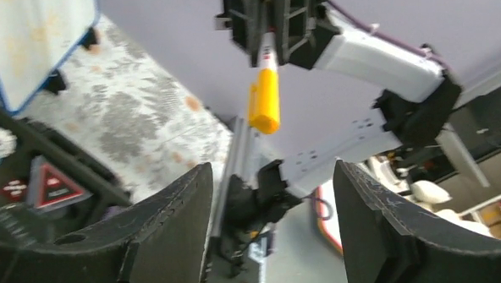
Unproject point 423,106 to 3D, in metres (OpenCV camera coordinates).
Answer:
(0.242, -0.048, 0.487)

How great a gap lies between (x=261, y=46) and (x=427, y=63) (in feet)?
1.117

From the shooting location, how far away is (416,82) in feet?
1.517

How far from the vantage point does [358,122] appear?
1.870ft

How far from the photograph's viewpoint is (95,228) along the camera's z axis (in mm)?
82

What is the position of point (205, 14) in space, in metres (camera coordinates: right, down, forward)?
(-0.097, -0.282, 0.804)

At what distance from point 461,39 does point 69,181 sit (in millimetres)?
805

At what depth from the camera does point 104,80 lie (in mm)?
645

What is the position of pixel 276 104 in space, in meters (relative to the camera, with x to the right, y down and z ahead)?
(0.013, -0.018, 0.177)

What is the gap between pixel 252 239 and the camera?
2.306 ft

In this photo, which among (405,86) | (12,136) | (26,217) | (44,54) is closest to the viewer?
(26,217)

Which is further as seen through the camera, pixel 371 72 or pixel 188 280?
pixel 371 72

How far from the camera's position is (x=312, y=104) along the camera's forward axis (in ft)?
3.028

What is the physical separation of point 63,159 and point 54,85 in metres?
0.145

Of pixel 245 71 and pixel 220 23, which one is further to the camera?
pixel 245 71

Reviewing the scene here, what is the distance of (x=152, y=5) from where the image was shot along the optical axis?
2.625 ft

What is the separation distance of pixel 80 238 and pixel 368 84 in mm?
880

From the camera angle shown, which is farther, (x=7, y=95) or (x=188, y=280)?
(x=7, y=95)

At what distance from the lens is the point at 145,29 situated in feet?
2.727

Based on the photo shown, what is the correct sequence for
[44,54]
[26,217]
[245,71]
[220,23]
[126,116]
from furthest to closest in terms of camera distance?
[245,71], [126,116], [44,54], [26,217], [220,23]

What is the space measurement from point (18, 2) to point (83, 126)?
0.617 ft

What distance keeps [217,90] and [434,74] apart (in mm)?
565

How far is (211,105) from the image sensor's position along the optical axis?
0.941 meters
